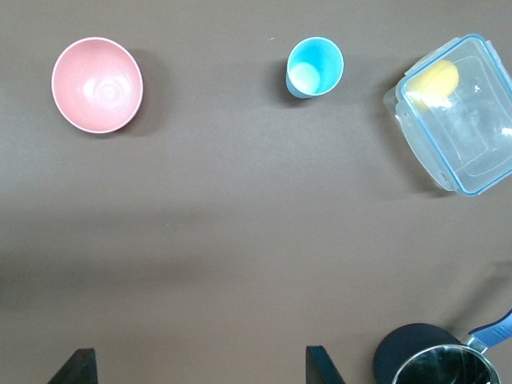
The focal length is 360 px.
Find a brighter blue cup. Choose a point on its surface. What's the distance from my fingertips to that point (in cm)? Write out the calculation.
Where the fingertips would meet: pixel (203, 351), depth ≈ 16.4 cm
Brighter blue cup: pixel (314, 62), depth ≈ 53.7 cm
Ahead = object depth - fingertip depth = 53.7 - 16.4 = 37.3 cm
Right of the fingertips ≈ 14.5 cm
Down from the fingertips ≈ -30.3 cm
Distance = √(ahead² + right² + down²) = √(37.3² + 14.5² + (-30.3)²) = 50.2 cm
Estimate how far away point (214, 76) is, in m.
0.557
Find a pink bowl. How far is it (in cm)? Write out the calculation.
Position in the image: (96, 83)
Edges: (63, 51), (130, 119)
Span in pixels = √((130 - 63)² + (119 - 51)²) = 95 px
Actual span ≈ 13.6 cm
Distance = focal length · actual span / span in pixels = 360 · 13.6 / 95 = 51.5 cm
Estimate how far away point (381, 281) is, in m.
0.611
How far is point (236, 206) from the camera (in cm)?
59.2
